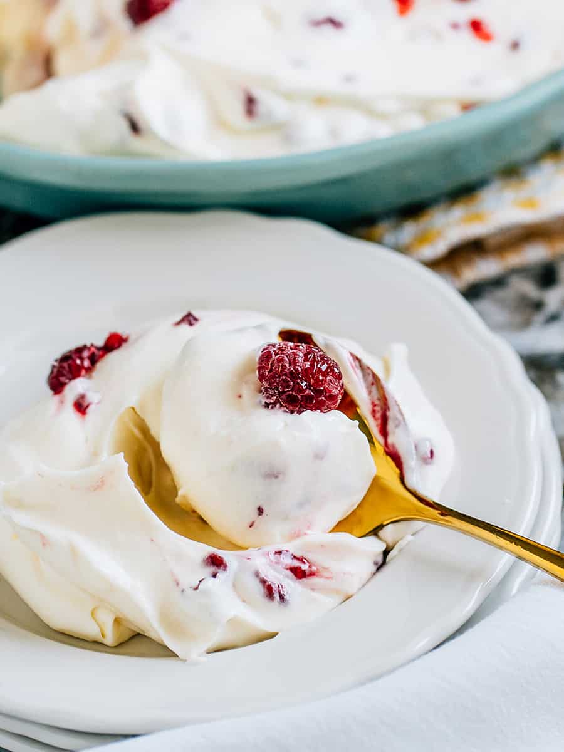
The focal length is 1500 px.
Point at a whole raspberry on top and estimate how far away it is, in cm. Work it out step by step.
Position in the image: (298, 377)
Endpoints: (257, 362), (342, 394)
Span in the image = √((342 - 257)² + (394 - 362)²) = 91 px
True span ≈ 1.9 cm
Depth = focal length × true span / span in the image = 1500 × 1.9 / 91 = 31.3 cm
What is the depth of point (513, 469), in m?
0.330
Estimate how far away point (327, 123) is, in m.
0.413
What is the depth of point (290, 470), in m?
0.311
